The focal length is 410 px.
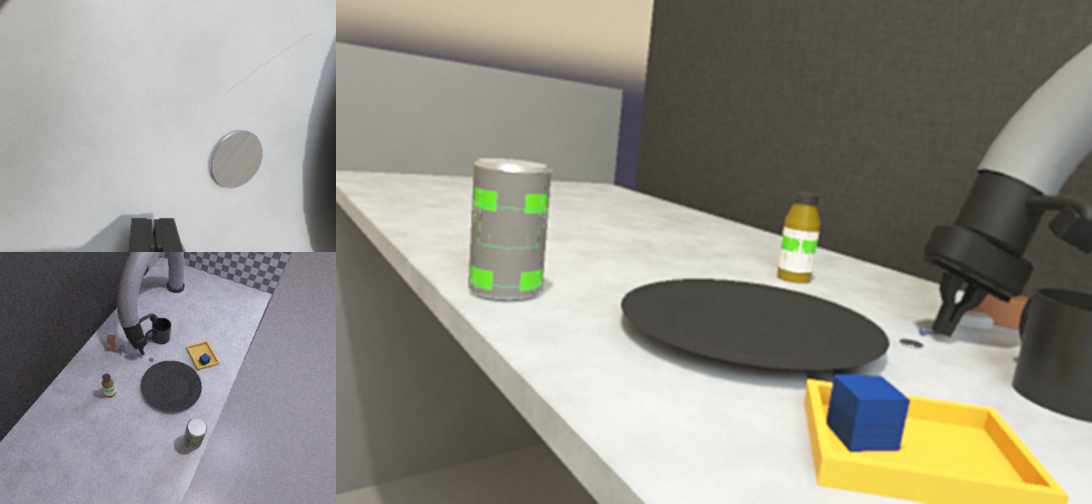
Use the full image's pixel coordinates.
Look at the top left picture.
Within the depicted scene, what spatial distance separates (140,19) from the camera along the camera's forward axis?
125 mm

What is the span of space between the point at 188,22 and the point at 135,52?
20mm

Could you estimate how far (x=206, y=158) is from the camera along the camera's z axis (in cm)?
14.9

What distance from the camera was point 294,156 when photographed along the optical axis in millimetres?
168

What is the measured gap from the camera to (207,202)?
155 mm

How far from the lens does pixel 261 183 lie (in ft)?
0.539

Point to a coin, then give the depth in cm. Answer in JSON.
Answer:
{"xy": [235, 158], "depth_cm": 15.3}

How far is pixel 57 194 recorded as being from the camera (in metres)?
0.128

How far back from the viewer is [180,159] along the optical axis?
0.145m

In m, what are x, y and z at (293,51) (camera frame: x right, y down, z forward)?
(0.044, -0.026, 0.153)

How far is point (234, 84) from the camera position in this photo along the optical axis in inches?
5.76

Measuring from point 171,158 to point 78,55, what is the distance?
4.8cm

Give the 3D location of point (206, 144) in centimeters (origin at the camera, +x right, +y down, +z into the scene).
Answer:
(1.3, 0.7, 14.8)
